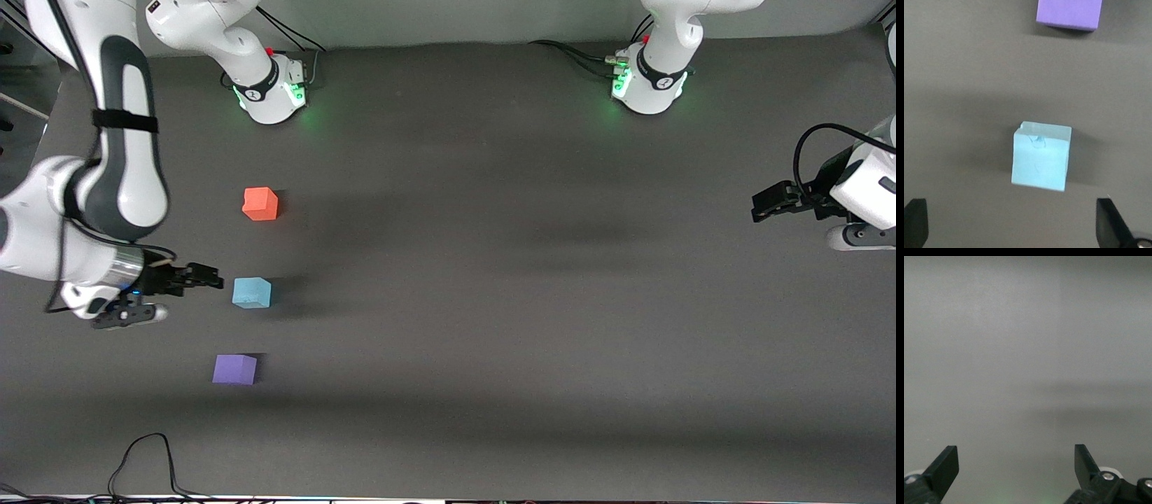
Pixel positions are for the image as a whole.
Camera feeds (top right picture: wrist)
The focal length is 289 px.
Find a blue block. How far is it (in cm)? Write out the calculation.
Location: (1040, 157)
Edges: (1036, 186), (1044, 124)
Span in the image = sqrt((1044 - 1036)^2 + (186 - 124)^2) = 63 px
Physical span ≈ 7.5 cm
Distance from the camera = focal length * physical span / span in the image = 289 * 7.5 / 63 = 34.4 cm
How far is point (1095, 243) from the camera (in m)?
0.387
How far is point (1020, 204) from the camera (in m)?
0.397
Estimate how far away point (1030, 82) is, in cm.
36.1
